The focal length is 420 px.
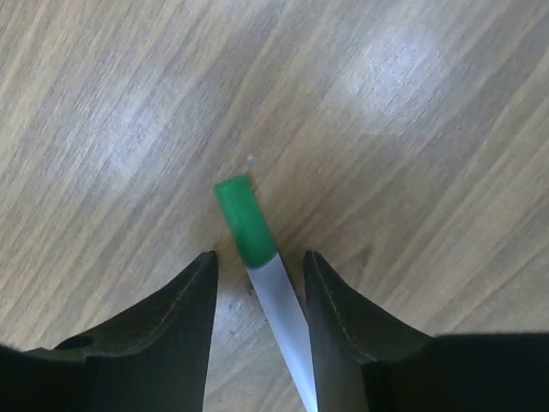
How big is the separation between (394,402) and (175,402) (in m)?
0.06

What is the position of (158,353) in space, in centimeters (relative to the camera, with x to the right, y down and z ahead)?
(-2.1, 2.6, 7.5)

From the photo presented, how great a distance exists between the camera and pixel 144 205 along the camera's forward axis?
0.493 ft

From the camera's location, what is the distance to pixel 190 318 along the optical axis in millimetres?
101

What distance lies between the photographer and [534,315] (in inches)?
6.05

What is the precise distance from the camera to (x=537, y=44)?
130mm

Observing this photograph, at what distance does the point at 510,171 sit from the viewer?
0.14m

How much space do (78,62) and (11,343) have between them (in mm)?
115

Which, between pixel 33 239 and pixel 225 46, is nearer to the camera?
pixel 225 46

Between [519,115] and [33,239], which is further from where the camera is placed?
[33,239]

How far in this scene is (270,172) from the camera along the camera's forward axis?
14.5 cm

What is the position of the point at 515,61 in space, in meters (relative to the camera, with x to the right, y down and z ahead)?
(0.076, -0.046, 0.132)

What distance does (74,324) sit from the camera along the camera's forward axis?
0.16 meters

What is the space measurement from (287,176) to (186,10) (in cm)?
6.2

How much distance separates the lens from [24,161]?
0.15m

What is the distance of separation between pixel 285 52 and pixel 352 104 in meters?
0.03

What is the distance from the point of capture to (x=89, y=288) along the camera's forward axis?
16.0cm

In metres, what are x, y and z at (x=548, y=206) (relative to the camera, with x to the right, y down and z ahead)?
(0.094, 0.000, 0.143)

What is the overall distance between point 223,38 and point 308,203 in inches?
2.40

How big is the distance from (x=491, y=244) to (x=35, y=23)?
0.561 feet
